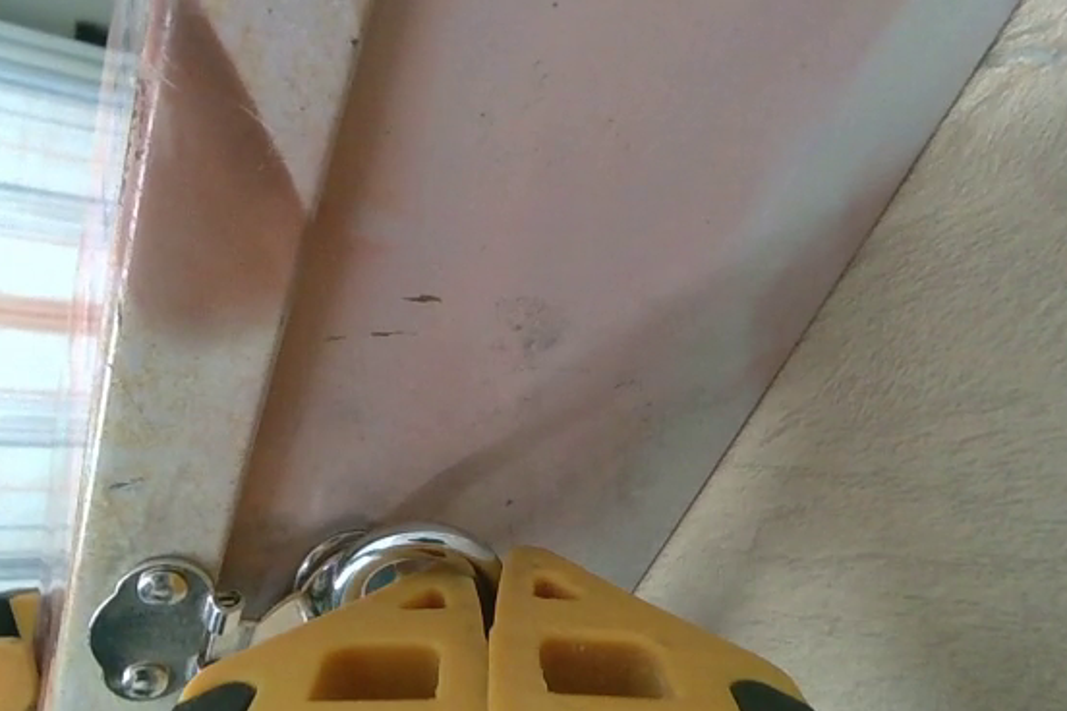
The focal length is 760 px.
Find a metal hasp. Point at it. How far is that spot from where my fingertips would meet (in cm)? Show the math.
Where the fingertips would meet: pixel (493, 594), depth ≈ 9.4 cm
Metal hasp: pixel (165, 625), depth ≈ 9.0 cm
Ahead = object depth - fingertip depth = 9.0 - 9.4 = -0.4 cm
Right of the fingertips ≈ -3.9 cm
Down from the fingertips ≈ 0.2 cm
Straight-line distance = sqrt(ahead^2 + right^2 + down^2) = sqrt((-0.4)^2 + (-3.9)^2 + 0.2^2) = 3.9 cm
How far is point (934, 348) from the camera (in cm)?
9.0
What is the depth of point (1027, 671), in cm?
7.8
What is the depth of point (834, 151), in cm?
9.0
